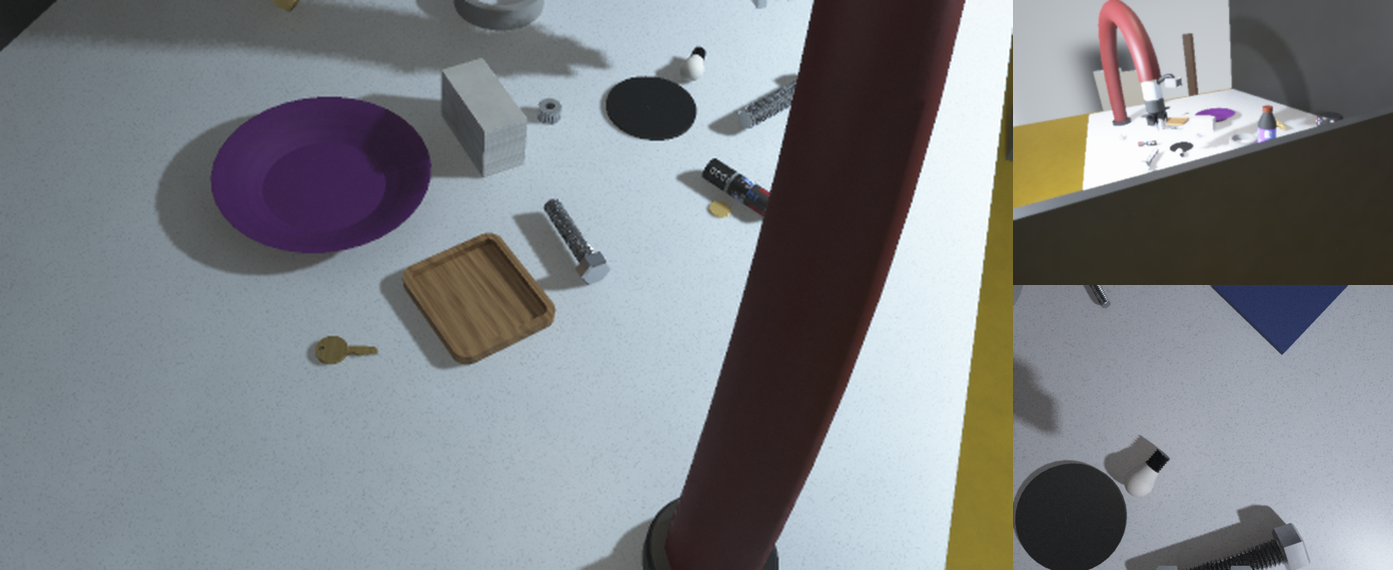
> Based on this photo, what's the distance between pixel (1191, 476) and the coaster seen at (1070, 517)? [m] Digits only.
0.102
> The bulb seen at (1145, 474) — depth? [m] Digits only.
0.212
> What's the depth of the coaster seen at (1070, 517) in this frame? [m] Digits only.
0.226
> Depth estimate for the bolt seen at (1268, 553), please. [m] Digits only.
0.214
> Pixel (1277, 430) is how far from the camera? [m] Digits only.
0.237
